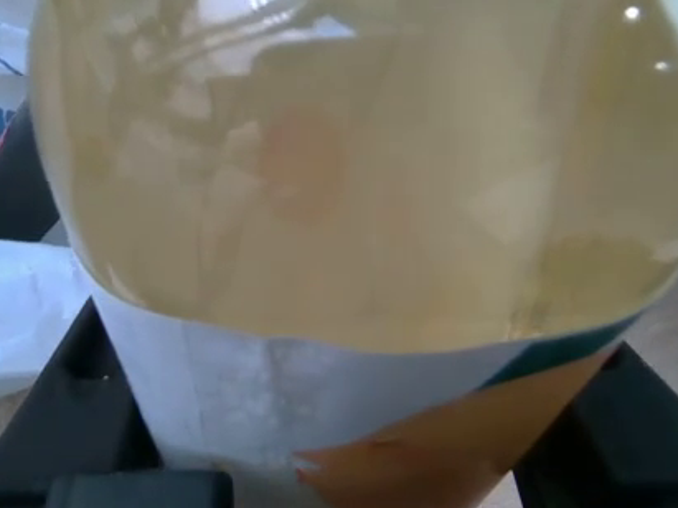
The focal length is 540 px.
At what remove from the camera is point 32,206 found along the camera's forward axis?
0.699 feet

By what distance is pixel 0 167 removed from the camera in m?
0.204

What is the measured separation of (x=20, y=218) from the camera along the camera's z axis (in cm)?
21.5

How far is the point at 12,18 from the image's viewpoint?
26.4cm

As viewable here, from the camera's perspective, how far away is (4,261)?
0.149 m

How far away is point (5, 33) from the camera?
0.261 meters

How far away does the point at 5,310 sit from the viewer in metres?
0.153
